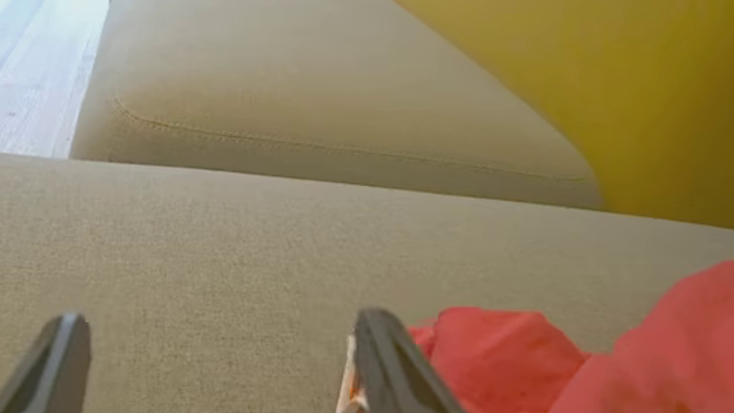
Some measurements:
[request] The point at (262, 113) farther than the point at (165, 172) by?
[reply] 0.236 meters
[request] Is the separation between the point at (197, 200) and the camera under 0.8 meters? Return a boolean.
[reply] True
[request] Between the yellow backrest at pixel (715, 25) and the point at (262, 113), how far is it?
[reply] 0.456 meters
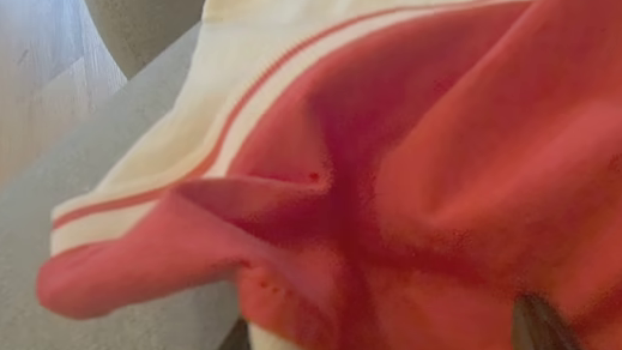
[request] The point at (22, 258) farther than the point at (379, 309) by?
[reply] 0.096 meters
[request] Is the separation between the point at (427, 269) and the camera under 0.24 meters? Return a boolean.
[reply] True
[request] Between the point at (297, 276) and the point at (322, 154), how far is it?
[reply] 0.025 meters
